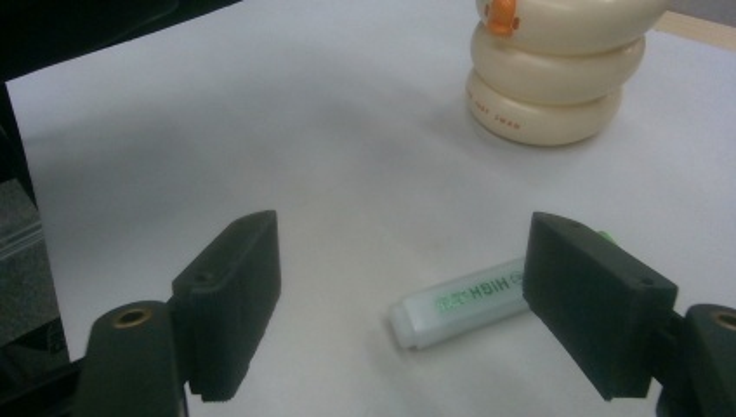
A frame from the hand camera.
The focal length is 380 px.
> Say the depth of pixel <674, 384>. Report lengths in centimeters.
roughly 6.2 cm
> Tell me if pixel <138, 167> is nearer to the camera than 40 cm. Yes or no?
yes
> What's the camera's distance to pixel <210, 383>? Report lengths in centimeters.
roughly 7.0 cm
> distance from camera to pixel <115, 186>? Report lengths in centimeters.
roughly 27.1 cm
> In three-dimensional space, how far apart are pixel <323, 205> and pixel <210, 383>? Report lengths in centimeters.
roughly 17.4 cm
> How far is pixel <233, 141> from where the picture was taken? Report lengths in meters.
roughly 0.292 m
